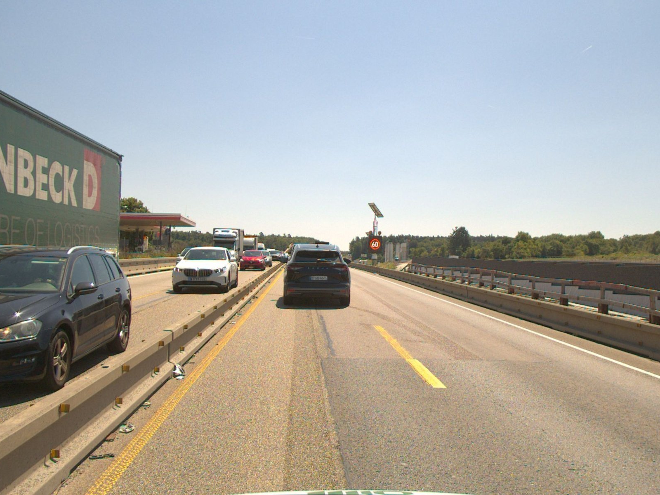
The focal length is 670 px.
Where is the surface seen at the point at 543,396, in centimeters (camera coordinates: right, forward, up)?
(230, 719, -153)

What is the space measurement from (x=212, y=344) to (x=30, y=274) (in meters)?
2.88

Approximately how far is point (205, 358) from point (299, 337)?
253cm

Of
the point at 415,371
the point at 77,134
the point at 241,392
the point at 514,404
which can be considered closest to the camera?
the point at 514,404

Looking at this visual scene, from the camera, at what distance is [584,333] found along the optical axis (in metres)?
13.2

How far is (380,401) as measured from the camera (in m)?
6.78

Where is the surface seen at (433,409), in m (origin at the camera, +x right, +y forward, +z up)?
(1.00, 6.44, -1.49)

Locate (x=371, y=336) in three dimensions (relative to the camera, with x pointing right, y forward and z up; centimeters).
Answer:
(73, 1195, -152)

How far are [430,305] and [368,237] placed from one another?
46855 mm

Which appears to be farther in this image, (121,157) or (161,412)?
(121,157)

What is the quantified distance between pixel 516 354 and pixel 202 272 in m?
14.5

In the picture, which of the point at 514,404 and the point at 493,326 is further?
the point at 493,326

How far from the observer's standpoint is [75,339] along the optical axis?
7488 mm

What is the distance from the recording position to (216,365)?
8.70 m

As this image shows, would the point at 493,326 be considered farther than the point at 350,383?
Yes

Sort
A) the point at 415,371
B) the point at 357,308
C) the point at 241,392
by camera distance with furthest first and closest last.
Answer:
the point at 357,308
the point at 415,371
the point at 241,392

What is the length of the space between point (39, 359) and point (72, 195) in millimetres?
9022

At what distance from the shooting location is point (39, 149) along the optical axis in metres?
13.1

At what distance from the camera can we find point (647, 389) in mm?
7805

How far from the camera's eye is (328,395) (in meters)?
6.94

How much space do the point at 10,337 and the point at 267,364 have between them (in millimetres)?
3265

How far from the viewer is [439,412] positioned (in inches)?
251

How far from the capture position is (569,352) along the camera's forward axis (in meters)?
10.6
